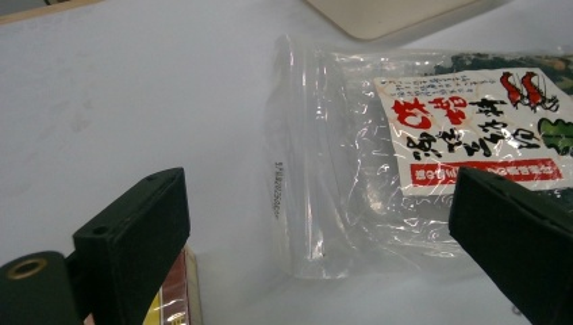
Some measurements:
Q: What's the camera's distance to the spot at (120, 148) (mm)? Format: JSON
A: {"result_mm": 201}
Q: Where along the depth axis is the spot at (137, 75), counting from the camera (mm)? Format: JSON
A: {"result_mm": 248}
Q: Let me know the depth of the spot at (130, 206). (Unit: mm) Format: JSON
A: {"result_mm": 68}
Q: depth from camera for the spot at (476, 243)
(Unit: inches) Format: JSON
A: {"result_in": 3.3}
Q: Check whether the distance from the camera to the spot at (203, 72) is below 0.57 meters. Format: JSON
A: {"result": true}
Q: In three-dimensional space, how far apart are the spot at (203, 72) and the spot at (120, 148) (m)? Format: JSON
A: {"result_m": 0.094}
